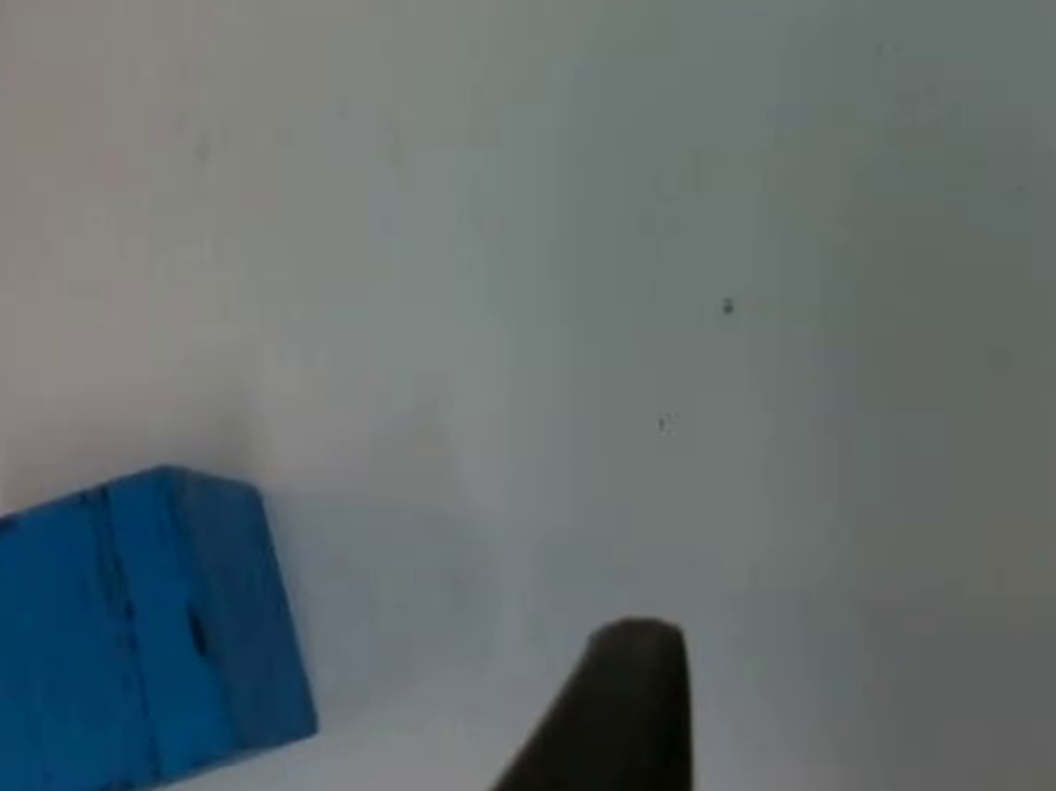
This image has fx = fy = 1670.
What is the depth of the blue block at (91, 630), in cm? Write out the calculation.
True size ≈ 4.9 cm
Endpoints: (51, 504), (141, 788)
Size in pixels = sqrt((141 - 51)^2 + (788 - 504)^2) = 298 px
Distance from the camera = focal length * true size / size in pixels = 1670 * 4.9 / 298 = 27.5 cm
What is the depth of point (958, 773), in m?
0.317
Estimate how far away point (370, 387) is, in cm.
33.4
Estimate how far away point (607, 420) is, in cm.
33.2
